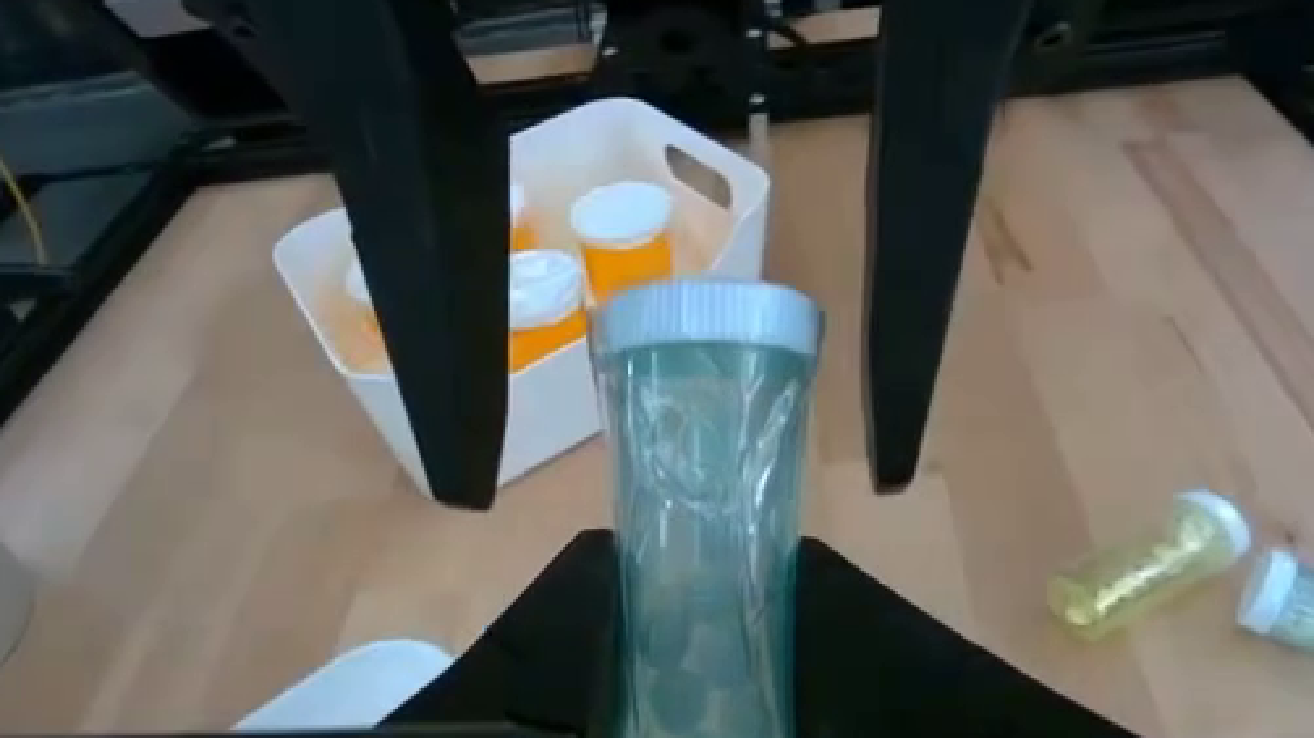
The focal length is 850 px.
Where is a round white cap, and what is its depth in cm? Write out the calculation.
Pixel: (1265, 597)
Edges: (1248, 628), (1286, 553)
Size in the image = sqrt((1286 - 1248)^2 + (628 - 553)^2) = 84 px
Actual size: about 2.6 cm
Distance = focal length * actual size / size in the image = 850 * 2.6 / 84 = 26.3 cm
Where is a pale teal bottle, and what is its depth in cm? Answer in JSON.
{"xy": [708, 346], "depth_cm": 9.2}
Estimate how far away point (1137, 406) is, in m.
0.35
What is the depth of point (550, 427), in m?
0.36
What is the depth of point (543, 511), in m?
0.36
